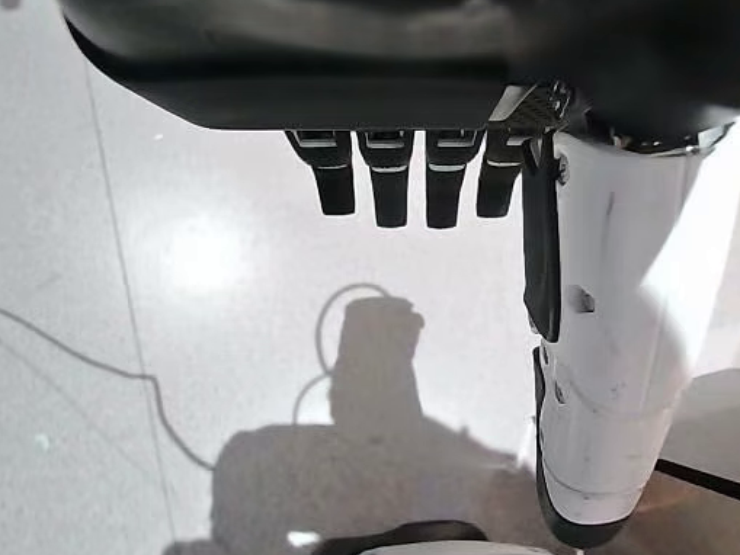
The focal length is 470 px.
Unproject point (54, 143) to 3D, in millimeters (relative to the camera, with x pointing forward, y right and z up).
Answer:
(638, -399, 173)

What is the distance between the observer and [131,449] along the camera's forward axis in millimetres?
526

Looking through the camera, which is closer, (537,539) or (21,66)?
(537,539)

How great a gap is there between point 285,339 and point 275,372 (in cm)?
3.8

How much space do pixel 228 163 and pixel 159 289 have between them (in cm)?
18.1

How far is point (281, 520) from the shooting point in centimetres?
49.9

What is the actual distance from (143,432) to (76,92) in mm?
454

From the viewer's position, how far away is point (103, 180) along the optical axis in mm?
621

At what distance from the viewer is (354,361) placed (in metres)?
0.549

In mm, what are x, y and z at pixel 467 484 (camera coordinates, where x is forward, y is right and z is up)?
(506, 104, -220)

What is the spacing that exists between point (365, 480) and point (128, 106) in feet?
1.831

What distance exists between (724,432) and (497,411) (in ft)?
0.887

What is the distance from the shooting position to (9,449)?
53.4cm

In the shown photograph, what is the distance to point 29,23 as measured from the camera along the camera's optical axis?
0.689 metres

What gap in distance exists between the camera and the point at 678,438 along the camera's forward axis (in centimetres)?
52.0

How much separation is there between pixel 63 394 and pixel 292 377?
239 millimetres

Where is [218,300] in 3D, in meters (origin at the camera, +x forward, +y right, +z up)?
(0.573, -0.174, -0.025)

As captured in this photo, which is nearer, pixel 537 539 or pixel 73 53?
pixel 537 539

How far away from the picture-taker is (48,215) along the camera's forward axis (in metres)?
0.610

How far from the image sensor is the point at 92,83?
2.172 feet
